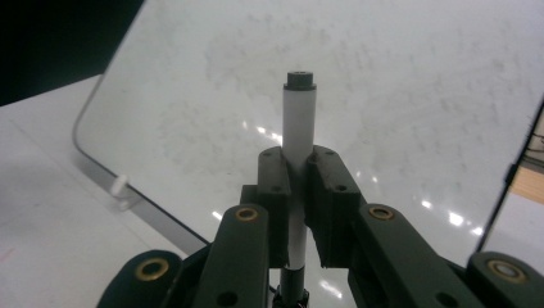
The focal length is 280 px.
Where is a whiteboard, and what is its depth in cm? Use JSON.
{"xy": [397, 96], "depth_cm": 20.6}
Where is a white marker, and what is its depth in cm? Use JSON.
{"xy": [299, 128], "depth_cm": 9.0}
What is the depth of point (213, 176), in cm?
24.5
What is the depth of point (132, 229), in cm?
27.3
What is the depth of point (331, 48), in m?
0.23
